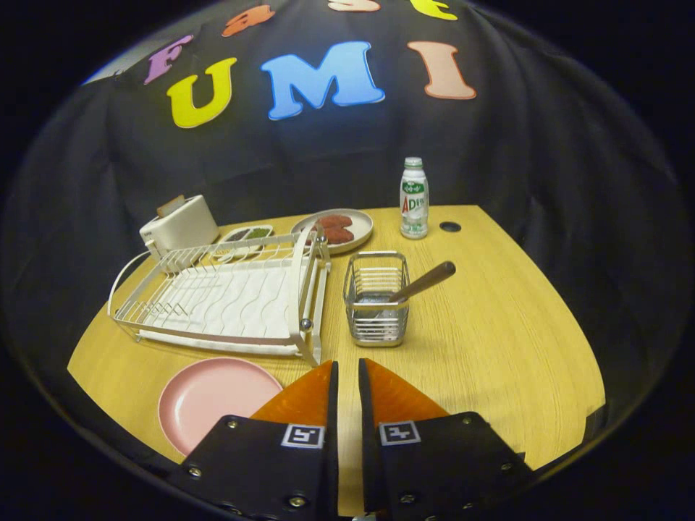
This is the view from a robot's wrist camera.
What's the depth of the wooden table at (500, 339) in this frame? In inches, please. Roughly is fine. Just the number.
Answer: 10
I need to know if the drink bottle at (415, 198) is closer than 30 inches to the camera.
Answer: Yes.
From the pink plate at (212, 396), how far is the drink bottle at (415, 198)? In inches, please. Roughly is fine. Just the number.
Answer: 21
